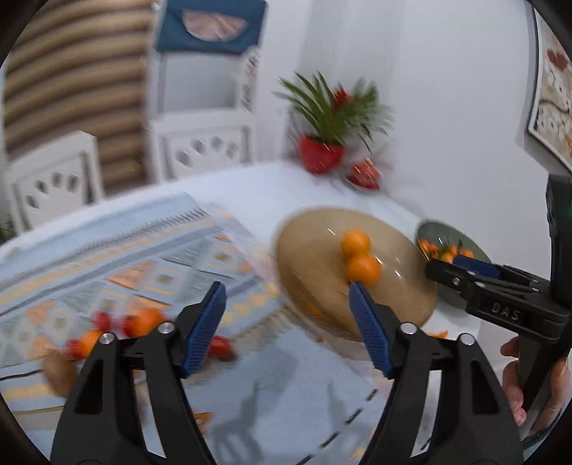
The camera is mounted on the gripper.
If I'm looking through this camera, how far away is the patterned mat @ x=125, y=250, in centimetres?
30.1 cm
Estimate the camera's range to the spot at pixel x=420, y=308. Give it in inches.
10.9 in
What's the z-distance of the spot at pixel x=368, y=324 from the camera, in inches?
3.5 in
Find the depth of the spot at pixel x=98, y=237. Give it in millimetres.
313 mm
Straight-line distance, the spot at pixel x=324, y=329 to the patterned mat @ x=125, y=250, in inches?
13.3 in
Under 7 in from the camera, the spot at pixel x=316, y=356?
No
